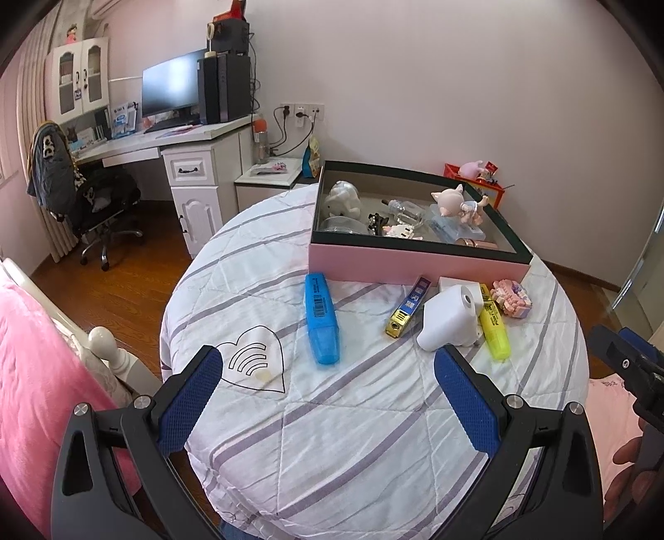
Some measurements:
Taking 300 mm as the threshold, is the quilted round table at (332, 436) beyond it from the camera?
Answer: No
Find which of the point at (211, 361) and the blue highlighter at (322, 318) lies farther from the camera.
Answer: The blue highlighter at (322, 318), by depth.
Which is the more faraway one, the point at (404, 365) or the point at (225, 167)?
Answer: That's the point at (225, 167).
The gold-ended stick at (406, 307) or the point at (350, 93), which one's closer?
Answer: The gold-ended stick at (406, 307), by the look of it.
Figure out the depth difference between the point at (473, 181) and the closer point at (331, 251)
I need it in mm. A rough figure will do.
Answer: 866 mm more distance.
